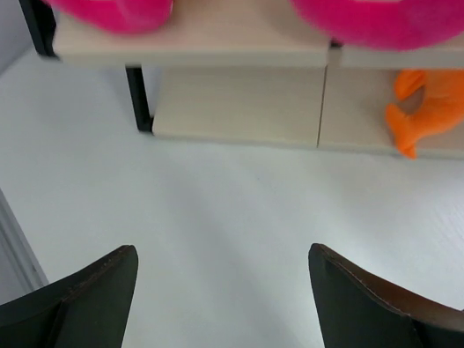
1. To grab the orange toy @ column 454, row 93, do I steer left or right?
right
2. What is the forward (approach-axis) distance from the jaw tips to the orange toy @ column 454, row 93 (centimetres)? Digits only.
25.1
